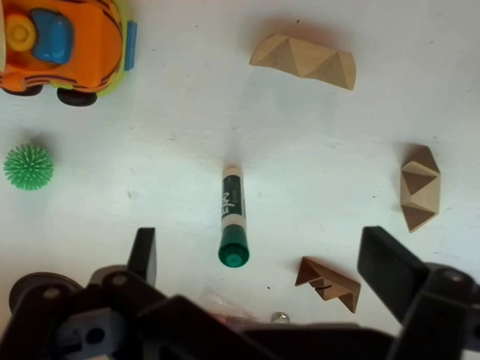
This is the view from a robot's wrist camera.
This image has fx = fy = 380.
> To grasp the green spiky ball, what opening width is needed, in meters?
0.040 m.
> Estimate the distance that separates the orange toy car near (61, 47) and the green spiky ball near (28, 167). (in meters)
0.106 m.
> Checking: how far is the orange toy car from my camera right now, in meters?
0.237 m.
